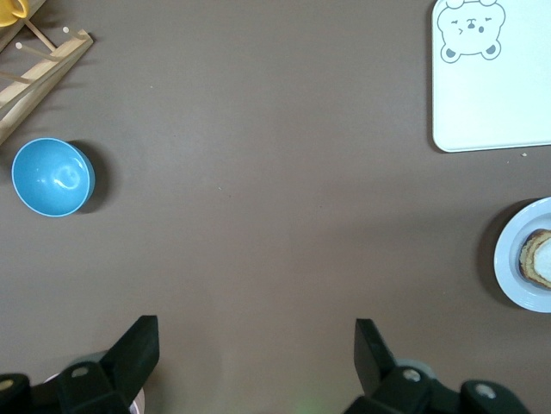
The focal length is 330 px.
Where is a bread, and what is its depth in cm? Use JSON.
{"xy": [536, 249], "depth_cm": 60.5}
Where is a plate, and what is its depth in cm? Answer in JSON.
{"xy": [527, 293], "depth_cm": 62.0}
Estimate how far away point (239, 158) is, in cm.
61.0
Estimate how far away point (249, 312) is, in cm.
65.6
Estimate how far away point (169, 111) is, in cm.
59.8
